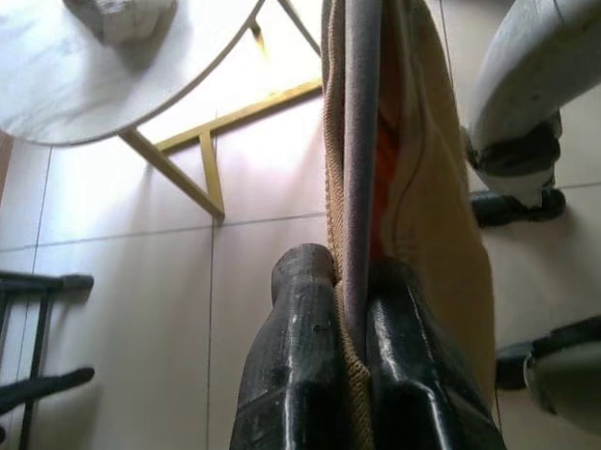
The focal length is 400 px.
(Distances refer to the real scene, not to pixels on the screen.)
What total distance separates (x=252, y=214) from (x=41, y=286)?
518 mm

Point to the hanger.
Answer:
[361,141]

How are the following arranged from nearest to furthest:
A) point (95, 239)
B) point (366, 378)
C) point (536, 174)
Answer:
point (366, 378) < point (536, 174) < point (95, 239)

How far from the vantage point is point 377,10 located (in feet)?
0.211

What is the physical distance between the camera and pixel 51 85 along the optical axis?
498 millimetres

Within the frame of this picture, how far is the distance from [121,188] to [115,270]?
0.211 meters

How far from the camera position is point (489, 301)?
14.5 cm

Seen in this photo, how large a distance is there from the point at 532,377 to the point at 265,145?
68.3cm

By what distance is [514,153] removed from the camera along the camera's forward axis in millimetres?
401

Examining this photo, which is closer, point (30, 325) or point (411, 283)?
point (411, 283)

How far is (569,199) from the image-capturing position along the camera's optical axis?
2.270 ft

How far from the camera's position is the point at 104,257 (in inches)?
38.00

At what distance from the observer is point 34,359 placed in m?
0.901

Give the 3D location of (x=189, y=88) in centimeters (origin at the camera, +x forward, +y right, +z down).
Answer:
(48.2, -13.9, -17.1)

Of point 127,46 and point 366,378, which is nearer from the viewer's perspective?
point 366,378

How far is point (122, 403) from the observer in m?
0.876

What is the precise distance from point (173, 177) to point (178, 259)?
0.236 meters

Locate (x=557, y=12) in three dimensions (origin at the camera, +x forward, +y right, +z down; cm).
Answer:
(24.9, 16.9, -14.0)
